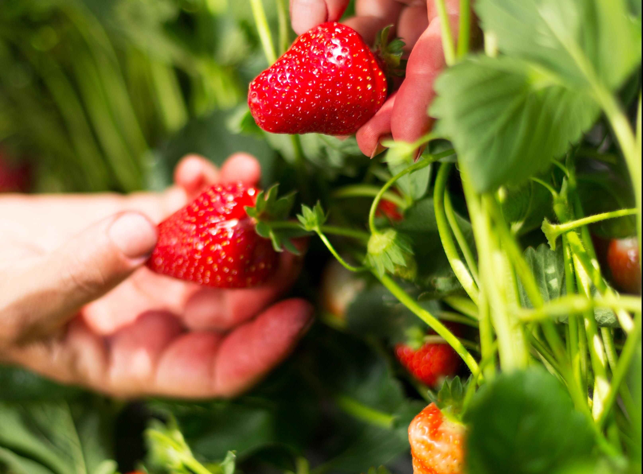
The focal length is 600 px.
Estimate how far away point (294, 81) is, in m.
0.184
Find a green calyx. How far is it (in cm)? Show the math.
Location: (390, 53)
Edge pixels: (382, 28), (398, 76)
Apparent span = sqrt((398 - 382)^2 + (76 - 28)^2) = 51 px
Real span ≈ 1.7 cm
Distance = focal length * real span / apparent span = 600 * 1.7 / 51 = 20.0 cm
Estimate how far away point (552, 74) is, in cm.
13.8
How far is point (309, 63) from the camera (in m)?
0.184
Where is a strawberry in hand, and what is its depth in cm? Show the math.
Location: (322, 83)
Edge pixels: (253, 113), (400, 50)
Apparent span = sqrt((400 - 253)^2 + (113 - 50)^2) = 160 px
Real span ≈ 5.0 cm
Distance = focal length * real span / apparent span = 600 * 5.0 / 160 = 18.8 cm
